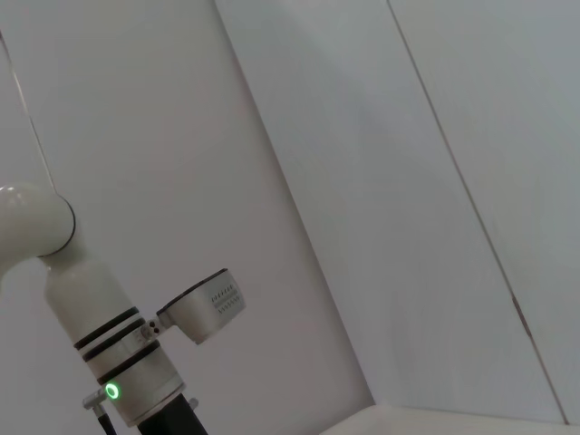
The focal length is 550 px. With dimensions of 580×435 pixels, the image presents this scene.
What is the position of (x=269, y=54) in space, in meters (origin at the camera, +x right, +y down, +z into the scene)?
(-0.048, -0.300, 1.005)

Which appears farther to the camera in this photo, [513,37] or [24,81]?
[24,81]

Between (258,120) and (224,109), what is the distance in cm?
7.2

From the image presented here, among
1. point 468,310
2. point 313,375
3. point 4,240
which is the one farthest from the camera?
point 313,375

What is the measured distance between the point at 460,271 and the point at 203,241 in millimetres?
458

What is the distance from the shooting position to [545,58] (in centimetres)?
55.6

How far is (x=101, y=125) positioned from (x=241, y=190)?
26.8 centimetres

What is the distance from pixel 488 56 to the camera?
612 millimetres

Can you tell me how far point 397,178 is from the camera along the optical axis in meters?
0.794

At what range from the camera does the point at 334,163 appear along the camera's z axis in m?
0.918

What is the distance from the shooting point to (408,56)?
71.6 cm

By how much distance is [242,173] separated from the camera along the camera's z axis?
104.5 centimetres

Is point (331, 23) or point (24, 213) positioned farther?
point (331, 23)

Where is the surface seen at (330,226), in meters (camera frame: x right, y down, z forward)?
(0.061, 0.013, 0.983)

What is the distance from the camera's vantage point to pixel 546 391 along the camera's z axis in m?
0.669

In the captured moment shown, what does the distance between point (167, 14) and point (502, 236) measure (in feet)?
2.452

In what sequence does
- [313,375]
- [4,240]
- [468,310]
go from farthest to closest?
[313,375], [468,310], [4,240]

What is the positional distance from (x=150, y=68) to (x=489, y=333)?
731 mm

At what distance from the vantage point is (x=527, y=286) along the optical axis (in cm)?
64.9

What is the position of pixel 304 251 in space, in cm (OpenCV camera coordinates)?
(1.5, 6.3, 106.0)

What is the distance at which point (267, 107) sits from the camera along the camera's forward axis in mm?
1063

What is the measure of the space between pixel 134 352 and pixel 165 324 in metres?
0.041

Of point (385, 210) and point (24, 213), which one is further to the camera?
point (385, 210)
